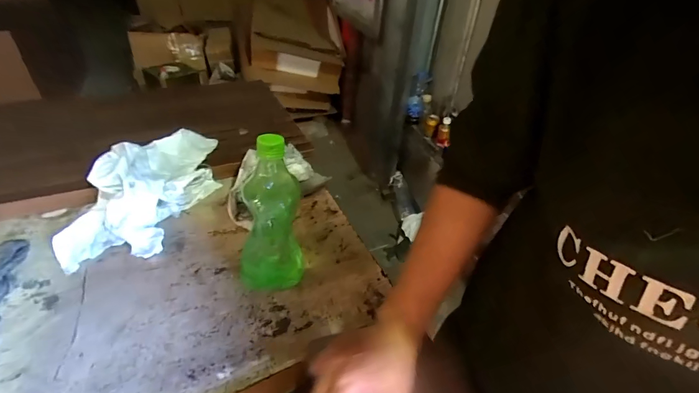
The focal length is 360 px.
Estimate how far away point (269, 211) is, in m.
0.393
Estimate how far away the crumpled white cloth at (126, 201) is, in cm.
54.9
